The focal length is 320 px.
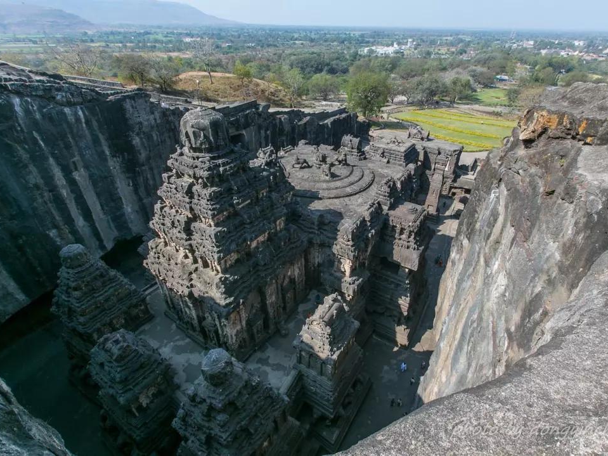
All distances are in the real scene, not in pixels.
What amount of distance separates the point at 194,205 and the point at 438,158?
79.4 ft

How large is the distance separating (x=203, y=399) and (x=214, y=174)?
8.07 meters

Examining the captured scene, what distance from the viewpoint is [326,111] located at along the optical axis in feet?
150

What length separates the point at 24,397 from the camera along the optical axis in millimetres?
16869

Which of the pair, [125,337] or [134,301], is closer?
[125,337]

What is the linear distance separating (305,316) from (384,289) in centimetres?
480

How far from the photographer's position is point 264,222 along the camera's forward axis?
1513 cm

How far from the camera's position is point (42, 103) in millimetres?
21177

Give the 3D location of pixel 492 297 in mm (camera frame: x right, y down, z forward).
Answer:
(5265, 1940, 8712)

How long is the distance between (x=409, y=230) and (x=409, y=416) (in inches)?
539

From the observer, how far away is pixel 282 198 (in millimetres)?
16473

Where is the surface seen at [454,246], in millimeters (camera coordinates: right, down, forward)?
(8513, 1039, 17798)

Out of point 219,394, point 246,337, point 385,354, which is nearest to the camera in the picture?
point 219,394

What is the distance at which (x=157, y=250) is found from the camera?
16.5 meters

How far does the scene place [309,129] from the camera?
37854 mm

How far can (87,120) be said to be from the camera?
76.5ft

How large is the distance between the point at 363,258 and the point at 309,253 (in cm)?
307

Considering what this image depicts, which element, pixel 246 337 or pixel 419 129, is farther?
pixel 419 129

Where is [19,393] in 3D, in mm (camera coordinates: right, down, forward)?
(-14482, 8464, 17139)

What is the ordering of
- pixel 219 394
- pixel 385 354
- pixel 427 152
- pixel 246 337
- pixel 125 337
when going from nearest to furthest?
pixel 219 394
pixel 125 337
pixel 246 337
pixel 385 354
pixel 427 152

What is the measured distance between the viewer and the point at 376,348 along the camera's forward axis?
60.9 feet

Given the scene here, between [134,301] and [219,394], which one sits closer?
[219,394]

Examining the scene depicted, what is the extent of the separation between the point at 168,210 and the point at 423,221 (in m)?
12.9
